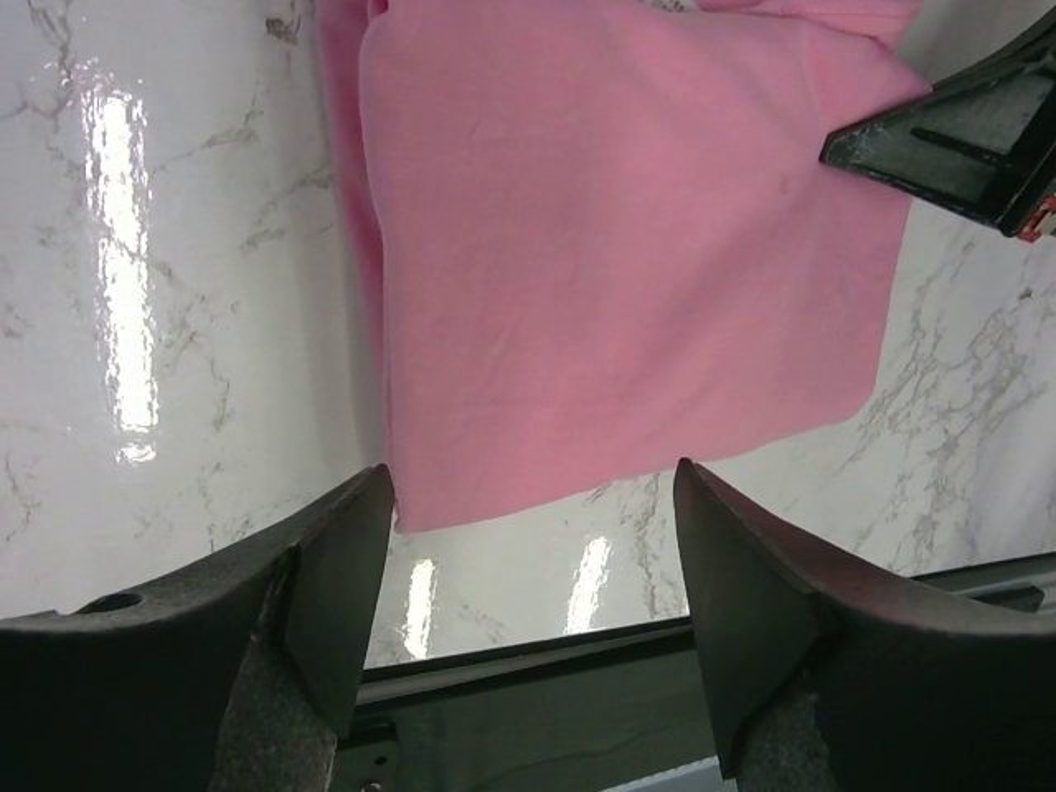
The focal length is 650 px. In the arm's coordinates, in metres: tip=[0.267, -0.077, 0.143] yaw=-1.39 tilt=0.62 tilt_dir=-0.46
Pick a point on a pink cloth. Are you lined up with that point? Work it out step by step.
Pink cloth: at (621, 273)
Going straight down, the gripper lands at: (417, 342)
Error right in the image: about 0.090 m
Error up in the image: about 0.017 m
Image right, in the arm's axes = (cos(yaw), sin(yaw)) = (cos(-1.39), sin(-1.39)) = (0.180, -0.984)
Image up, in the arm's axes = (-sin(yaw), cos(yaw)) = (0.984, 0.180)
Move = error right * image right + error up * image up = 0.090 * (0.180, -0.984) + 0.017 * (0.984, 0.180) = (0.033, -0.085) m
New position = tip + move = (0.267, -0.077) + (0.033, -0.085) = (0.300, -0.162) m
Distance to move = sqrt(0.033^2 + (-0.085)^2) = 0.091 m
Lined up (within 0.02 m)? 0.091 >= 0.02, so no
